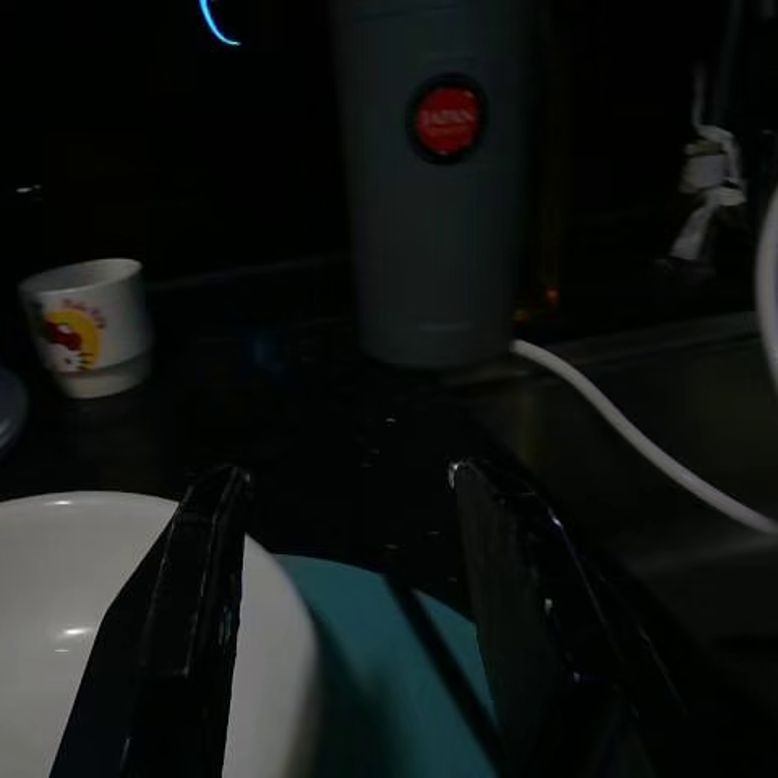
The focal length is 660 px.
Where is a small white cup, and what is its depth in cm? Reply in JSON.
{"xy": [86, 312], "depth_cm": 44.0}
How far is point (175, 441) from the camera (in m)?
0.403
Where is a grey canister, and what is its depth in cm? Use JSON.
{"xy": [433, 72], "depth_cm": 36.5}
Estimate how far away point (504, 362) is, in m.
0.491
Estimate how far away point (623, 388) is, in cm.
49.2
